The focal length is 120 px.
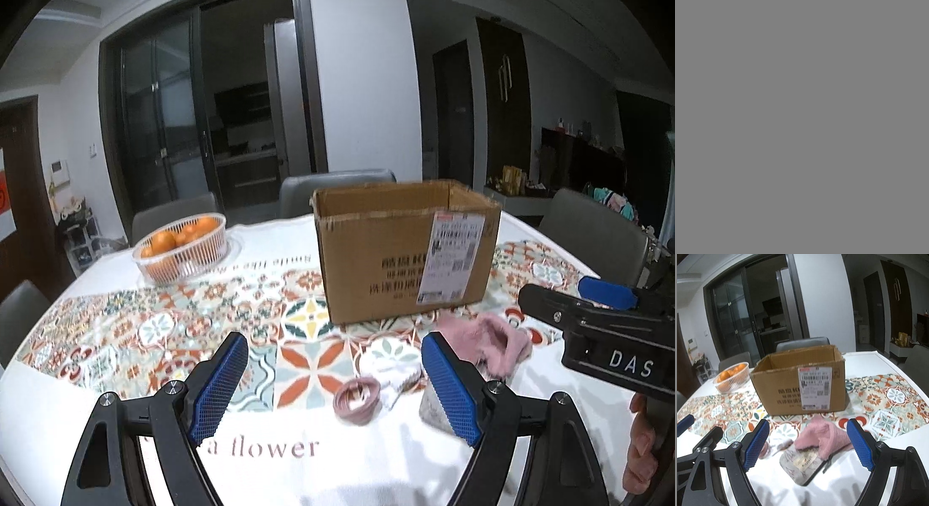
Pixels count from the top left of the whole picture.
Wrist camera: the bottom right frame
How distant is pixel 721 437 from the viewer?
0.367 feet

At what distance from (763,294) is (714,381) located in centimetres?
341.6

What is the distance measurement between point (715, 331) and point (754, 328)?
782mm

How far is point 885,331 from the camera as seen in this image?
2.035 metres

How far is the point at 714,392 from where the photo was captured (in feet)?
1.983

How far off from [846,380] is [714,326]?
212.1cm

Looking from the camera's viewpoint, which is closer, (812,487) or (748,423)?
(812,487)

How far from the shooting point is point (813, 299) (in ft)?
3.834

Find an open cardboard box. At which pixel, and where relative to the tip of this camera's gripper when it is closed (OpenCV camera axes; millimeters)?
[802,382], offset (-8, -40, 143)

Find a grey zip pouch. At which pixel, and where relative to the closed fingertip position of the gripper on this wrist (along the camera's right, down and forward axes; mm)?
[804,465], offset (-5, 120, 62)

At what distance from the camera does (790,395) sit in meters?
0.293

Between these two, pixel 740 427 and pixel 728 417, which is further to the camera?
pixel 728 417

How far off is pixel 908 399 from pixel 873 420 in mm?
170

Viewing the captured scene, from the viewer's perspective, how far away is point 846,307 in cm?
117.1

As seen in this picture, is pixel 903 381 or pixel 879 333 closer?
pixel 903 381

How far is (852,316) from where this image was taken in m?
1.221

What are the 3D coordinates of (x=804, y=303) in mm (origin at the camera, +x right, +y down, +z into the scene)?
(13, -912, 1202)

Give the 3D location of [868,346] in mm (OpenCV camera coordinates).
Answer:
(1826, -977, 2921)

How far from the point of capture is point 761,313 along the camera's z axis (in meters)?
3.130
